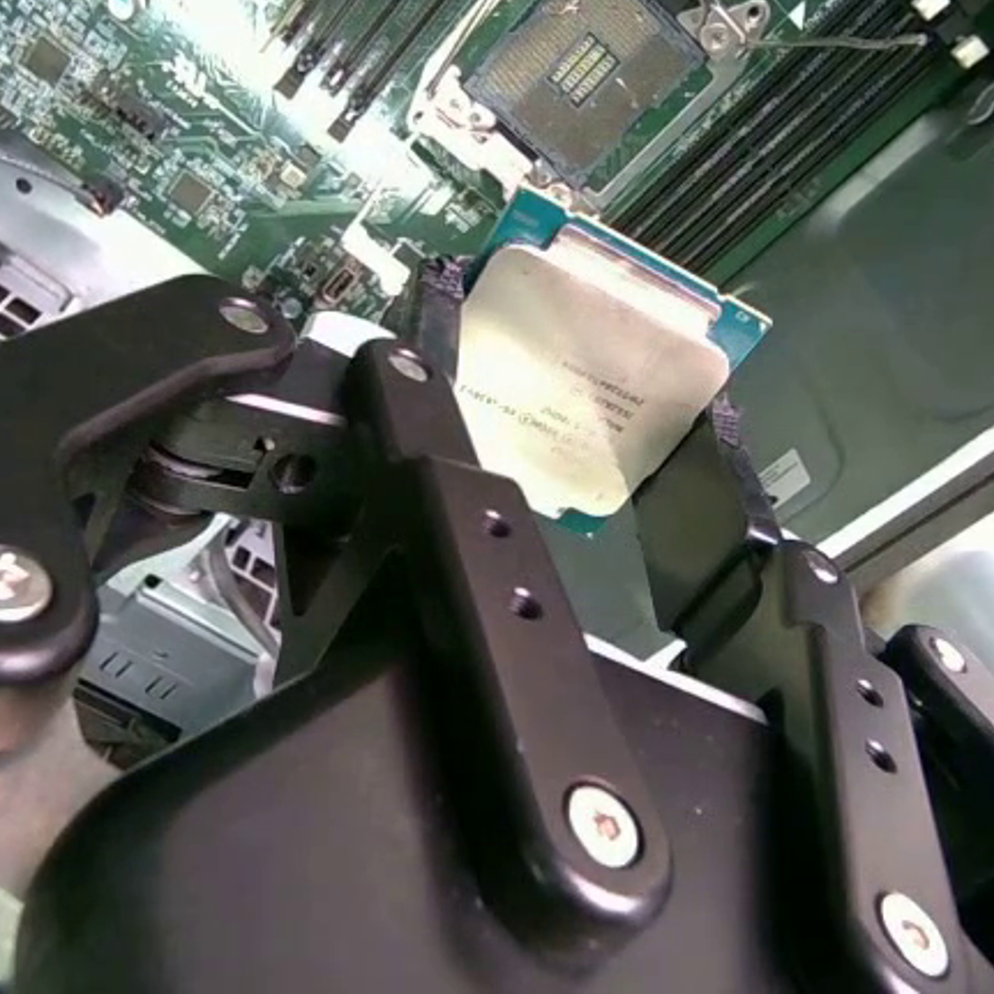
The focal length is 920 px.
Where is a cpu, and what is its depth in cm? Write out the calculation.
Pixel: (586, 386)
Endpoints: (461, 303), (685, 432)
Apparent size = √((685 - 461)² + (432 - 303)²) = 258 px
Real size ≈ 4.3 cm
Depth = focal length · real size / apparent size = 920 · 4.3 / 258 = 15.3 cm
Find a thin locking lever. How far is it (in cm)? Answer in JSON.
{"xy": [861, 40], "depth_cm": 28.0}
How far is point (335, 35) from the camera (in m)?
0.284
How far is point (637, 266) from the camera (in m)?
0.149
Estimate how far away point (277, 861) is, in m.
0.059
